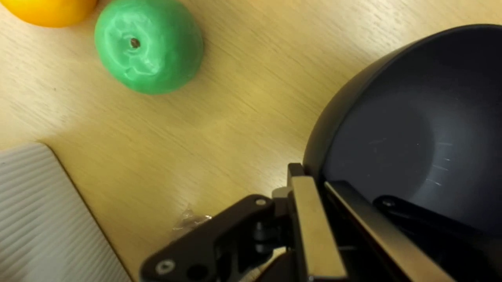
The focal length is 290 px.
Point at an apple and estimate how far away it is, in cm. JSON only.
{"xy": [147, 32], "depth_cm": 19.8}
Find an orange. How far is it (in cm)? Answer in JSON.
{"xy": [46, 13], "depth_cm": 22.2}
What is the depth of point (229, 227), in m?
0.101
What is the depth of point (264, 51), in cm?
26.6
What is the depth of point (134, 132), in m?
0.298
